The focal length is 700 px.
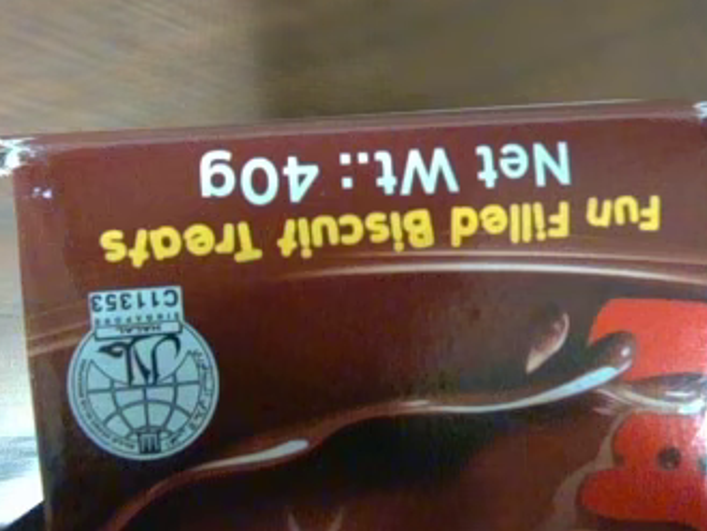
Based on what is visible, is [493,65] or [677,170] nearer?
[677,170]

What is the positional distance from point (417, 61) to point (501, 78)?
0.050 feet

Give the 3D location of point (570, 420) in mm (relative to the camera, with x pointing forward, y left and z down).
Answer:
(61, -19, 14)

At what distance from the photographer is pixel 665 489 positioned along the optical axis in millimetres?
62

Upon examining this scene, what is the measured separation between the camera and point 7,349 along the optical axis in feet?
0.440

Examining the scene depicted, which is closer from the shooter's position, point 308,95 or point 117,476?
point 117,476

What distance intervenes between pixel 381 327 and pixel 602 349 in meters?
0.019

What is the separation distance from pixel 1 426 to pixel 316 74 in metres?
0.090

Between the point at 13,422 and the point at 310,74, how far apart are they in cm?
8.7

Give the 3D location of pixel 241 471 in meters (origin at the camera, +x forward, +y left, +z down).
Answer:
(0.062, 0.010, 0.018)

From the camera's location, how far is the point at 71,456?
2.46 inches

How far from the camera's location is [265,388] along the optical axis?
6.1cm

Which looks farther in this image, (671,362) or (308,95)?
(308,95)

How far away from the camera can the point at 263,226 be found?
6.0cm

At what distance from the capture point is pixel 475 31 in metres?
0.121

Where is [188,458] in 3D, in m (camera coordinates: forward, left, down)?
(0.062, 0.014, 0.017)

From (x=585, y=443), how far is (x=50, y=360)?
0.155ft

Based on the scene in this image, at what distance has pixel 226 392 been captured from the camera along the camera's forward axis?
6.1 cm

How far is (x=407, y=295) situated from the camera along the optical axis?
60mm

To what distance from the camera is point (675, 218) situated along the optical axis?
5.9 centimetres
